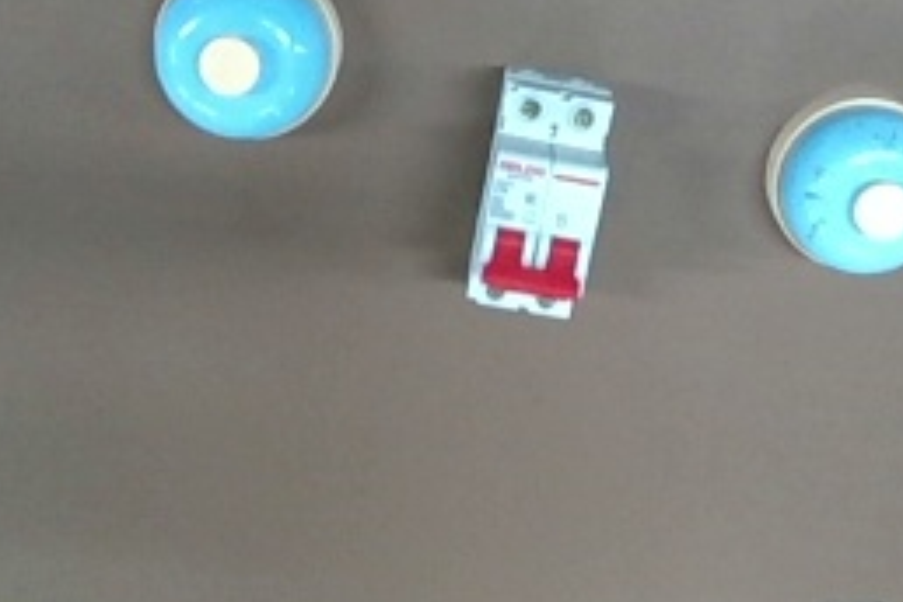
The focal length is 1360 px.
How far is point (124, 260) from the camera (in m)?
0.50
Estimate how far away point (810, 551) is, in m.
0.53
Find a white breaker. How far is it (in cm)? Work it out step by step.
Location: (547, 173)
Edges: (523, 309), (564, 78)
Apparent size = sqrt((564 - 523)^2 + (309 - 78)^2) = 235 px
Physical size ≈ 7.7 cm
Distance = focal length * physical size / apparent size = 1360 * 7.7 / 235 = 44.6 cm
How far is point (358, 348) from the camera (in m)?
0.51
